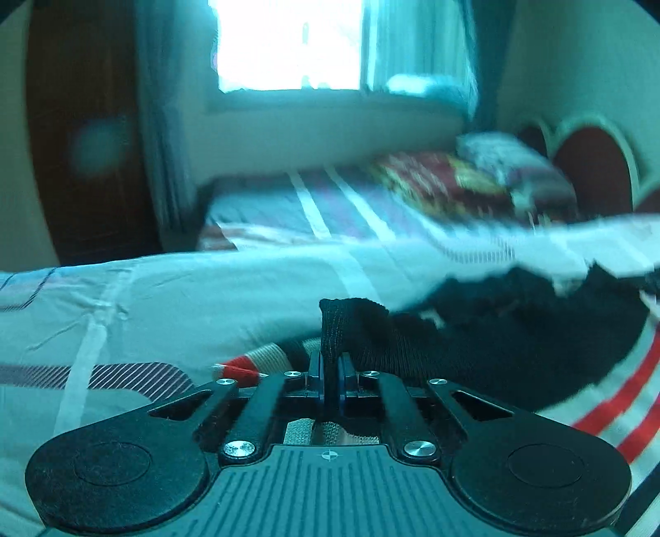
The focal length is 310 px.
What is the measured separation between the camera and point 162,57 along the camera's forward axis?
94.4 centimetres

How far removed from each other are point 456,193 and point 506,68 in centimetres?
126.9

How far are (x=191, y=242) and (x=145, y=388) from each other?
1.403m

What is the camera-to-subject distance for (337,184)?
55.96 inches

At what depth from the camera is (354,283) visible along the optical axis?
27.7 cm

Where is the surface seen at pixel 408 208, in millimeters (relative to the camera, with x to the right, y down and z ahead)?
(306, -316, 1206)

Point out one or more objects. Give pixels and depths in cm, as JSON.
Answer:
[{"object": "pale patterned bedsheet", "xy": [186, 314], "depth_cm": 23.3}]

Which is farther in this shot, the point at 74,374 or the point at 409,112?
the point at 409,112

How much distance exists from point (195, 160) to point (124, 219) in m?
0.499

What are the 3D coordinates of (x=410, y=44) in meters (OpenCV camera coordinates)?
(0.531, -1.662, 1.593)

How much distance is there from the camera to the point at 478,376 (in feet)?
0.513

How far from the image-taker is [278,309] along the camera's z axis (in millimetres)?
245

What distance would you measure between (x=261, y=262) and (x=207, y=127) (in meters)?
1.423

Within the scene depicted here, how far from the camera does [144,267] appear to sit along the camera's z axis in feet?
0.917

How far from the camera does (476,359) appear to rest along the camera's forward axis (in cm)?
16.8

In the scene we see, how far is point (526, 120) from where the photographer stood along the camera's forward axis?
158.3 cm

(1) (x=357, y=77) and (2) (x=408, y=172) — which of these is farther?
(1) (x=357, y=77)

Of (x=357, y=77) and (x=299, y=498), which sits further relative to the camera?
(x=357, y=77)
